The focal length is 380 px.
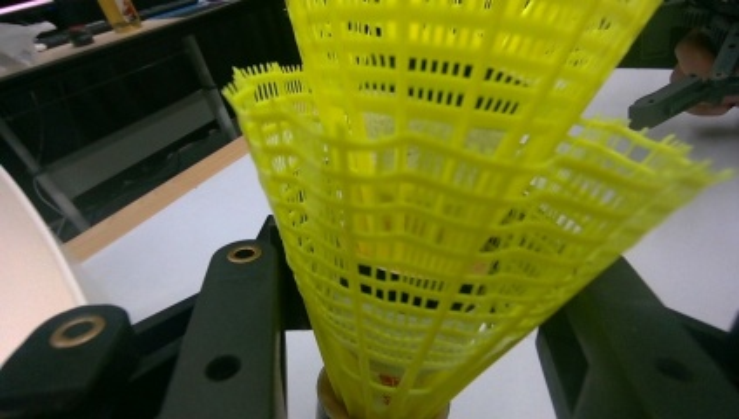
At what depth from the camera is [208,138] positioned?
7.291 ft

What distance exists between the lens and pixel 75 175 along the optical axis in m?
1.438

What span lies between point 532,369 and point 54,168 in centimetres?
171.6

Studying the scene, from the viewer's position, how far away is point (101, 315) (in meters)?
0.063

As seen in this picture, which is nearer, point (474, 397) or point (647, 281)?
point (474, 397)

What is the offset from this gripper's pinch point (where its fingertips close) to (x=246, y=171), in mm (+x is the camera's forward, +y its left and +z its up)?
(328, 153, 46)

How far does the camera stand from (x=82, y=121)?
1569mm

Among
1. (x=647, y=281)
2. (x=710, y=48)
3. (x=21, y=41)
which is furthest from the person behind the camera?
(x=21, y=41)

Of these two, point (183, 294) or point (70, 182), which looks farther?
point (70, 182)

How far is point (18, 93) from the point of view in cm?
84.6

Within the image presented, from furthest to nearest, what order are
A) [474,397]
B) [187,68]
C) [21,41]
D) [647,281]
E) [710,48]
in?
[187,68] → [21,41] → [710,48] → [647,281] → [474,397]

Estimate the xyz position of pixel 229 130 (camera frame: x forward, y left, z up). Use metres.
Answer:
(1.827, 0.680, 0.386)

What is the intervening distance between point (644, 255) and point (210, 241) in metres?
0.339

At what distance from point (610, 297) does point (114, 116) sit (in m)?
2.044

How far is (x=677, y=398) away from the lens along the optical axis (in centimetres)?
5.0

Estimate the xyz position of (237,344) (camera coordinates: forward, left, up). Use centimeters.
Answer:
(5.8, 2.0, -2.1)

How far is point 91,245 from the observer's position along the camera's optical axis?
1.305ft

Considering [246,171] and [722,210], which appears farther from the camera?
[246,171]

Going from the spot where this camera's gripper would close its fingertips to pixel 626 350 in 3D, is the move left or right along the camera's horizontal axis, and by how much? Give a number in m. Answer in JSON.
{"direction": "right", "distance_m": 0.029}

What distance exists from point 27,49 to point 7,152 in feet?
1.474

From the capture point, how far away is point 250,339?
0.059 meters

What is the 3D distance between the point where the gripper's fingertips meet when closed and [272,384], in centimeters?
6.7

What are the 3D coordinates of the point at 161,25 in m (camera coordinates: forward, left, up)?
(1.115, 0.620, 0.548)

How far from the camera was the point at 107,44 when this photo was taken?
0.997m

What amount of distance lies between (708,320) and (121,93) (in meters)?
2.023

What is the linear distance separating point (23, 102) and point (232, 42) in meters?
1.127

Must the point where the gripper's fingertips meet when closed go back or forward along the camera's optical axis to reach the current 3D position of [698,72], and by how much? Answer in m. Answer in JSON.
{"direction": "forward", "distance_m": 0.139}
